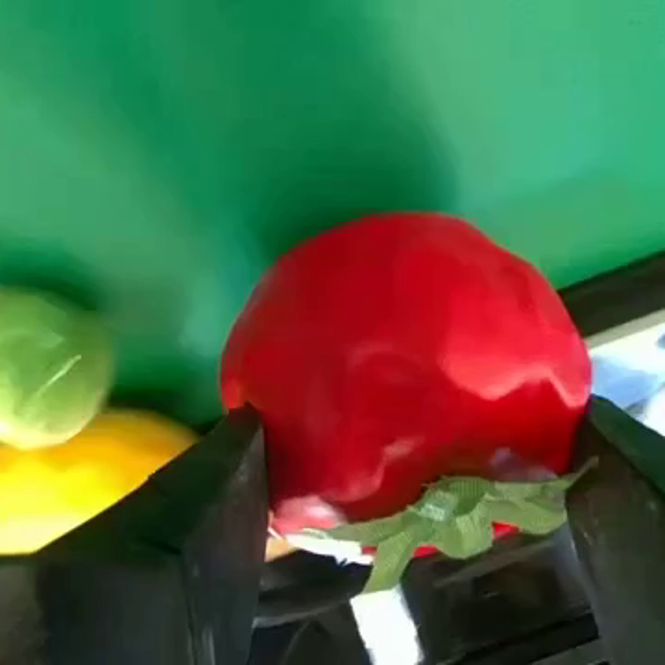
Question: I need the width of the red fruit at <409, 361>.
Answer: The red fruit at <409, 361> is approximately 2.5 inches in width.

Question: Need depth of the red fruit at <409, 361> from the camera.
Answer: The distance from the camera to the red fruit at <409, 361> is 3.4 inches.

